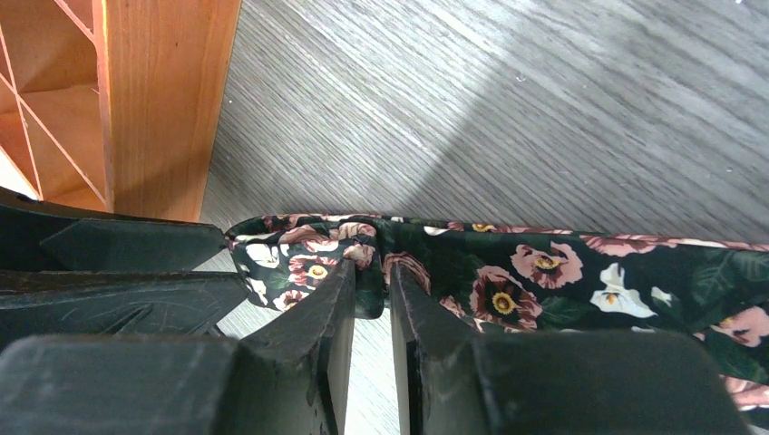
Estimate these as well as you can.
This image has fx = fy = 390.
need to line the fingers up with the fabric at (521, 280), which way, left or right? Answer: Pretty sure it's right.
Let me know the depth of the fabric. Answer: The camera is 11.1 centimetres from the fabric.
